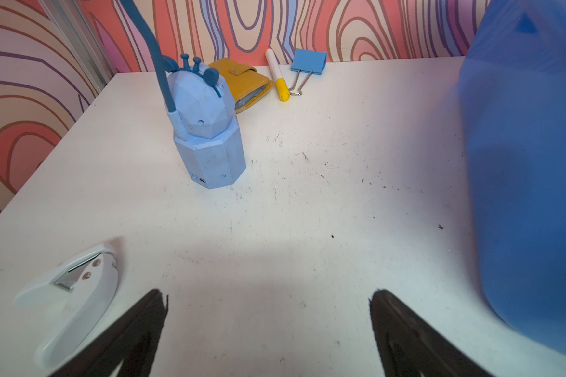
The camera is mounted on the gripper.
> Would the gripper still be short of the yellow cap seen at (281, 86) after advancing 430 mm in the direction it points? Reply YES or NO.
NO
> Relative to the hand, does the yellow cap seen at (281, 86) fall on the left or right?
right
